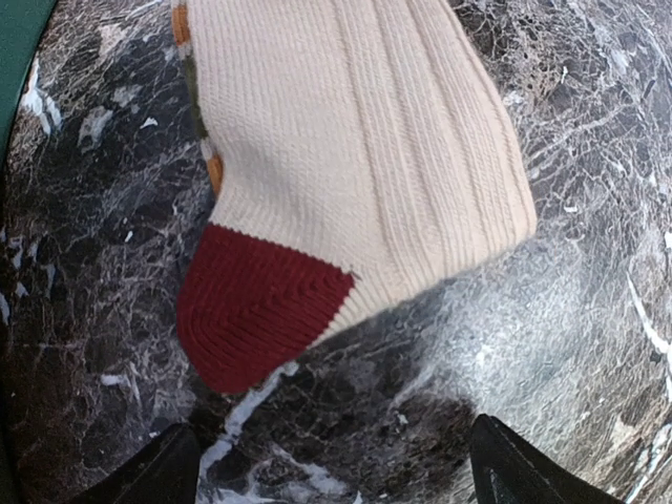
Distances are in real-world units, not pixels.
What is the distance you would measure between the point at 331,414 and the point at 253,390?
0.076 ft

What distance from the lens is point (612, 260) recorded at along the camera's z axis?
3.85 inches

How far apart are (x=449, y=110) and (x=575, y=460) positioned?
0.130 m

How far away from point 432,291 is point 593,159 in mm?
77

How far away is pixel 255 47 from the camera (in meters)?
0.085

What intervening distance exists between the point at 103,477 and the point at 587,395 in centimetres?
17.5

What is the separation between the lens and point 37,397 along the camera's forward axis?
0.313 feet

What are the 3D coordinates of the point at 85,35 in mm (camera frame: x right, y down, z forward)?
(-92, -83, 98)

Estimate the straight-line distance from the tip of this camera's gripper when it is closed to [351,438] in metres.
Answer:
0.006

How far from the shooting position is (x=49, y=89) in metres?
0.098

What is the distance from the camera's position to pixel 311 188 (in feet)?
0.277

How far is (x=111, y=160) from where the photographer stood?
3.83 inches

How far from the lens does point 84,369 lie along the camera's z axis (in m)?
0.096

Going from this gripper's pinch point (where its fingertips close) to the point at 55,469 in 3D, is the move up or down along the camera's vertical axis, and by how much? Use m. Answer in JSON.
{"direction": "down", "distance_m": 0.030}

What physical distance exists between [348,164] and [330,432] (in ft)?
0.244

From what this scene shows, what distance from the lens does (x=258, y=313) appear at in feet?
0.265

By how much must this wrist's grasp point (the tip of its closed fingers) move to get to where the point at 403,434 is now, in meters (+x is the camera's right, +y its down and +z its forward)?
(0.020, 0.000, 0.004)

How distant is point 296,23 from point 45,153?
96 mm

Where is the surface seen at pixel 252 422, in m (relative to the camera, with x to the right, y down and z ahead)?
(-0.022, 0.049, 0.096)

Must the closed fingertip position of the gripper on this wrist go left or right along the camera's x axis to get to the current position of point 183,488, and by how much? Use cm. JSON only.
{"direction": "left", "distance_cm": 4.2}

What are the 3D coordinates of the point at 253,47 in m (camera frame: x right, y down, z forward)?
(-0.020, -0.055, 0.085)

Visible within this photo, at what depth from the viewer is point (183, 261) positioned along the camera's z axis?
97 millimetres
